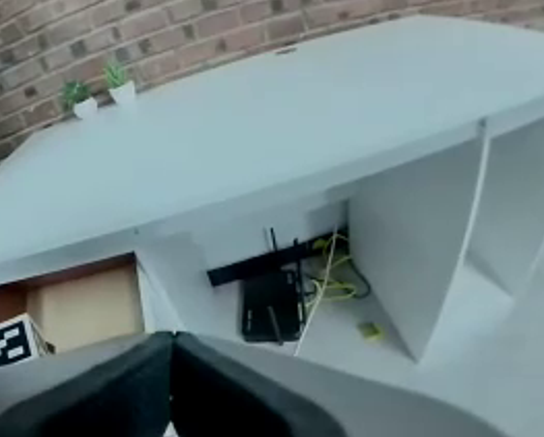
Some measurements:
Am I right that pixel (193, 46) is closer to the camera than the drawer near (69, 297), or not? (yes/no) no
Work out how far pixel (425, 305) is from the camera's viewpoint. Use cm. 75.0
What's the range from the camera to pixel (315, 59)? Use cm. 61.9
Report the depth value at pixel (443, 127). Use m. 0.325
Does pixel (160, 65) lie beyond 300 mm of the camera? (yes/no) yes
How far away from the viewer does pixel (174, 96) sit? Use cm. 60.7
